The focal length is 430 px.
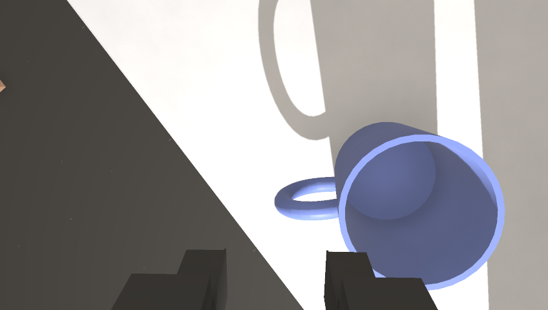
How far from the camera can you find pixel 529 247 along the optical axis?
30.3cm

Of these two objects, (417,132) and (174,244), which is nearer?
(417,132)

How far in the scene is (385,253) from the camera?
0.777ft

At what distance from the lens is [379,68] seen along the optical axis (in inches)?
11.81

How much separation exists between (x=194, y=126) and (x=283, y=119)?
6.8 centimetres

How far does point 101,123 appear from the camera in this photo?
1.236 meters

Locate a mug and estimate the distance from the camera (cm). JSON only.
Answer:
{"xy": [408, 203], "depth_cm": 30.5}

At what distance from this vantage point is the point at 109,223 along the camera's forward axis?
127.3 centimetres

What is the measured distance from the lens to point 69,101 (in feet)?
4.067

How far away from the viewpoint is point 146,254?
127.1cm

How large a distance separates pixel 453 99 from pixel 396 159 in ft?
0.187

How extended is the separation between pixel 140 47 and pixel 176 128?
0.065 metres

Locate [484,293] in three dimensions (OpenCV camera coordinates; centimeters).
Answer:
(15.3, 10.1, 31.1)

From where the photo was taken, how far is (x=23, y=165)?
1.284 metres

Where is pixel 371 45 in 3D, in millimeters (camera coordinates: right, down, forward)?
(69, -77, 299)

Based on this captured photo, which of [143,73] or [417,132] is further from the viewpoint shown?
[143,73]

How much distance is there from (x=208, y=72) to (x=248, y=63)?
0.100 feet

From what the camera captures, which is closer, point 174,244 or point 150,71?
point 150,71
